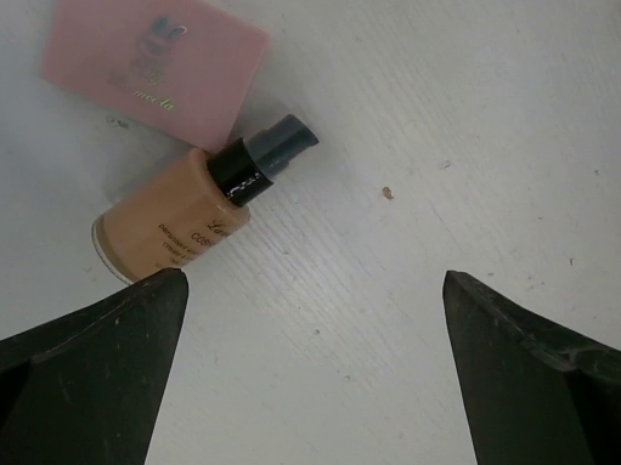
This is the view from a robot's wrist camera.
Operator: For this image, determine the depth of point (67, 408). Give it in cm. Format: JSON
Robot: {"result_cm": 8.8}
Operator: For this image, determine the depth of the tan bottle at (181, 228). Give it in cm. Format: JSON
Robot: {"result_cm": 18.2}
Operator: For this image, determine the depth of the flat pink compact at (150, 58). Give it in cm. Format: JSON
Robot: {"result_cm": 18.8}
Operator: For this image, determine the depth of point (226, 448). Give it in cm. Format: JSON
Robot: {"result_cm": 27.1}
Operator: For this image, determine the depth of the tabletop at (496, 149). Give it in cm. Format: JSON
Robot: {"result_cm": 21.3}
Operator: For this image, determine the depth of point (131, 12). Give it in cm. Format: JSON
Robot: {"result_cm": 18.2}
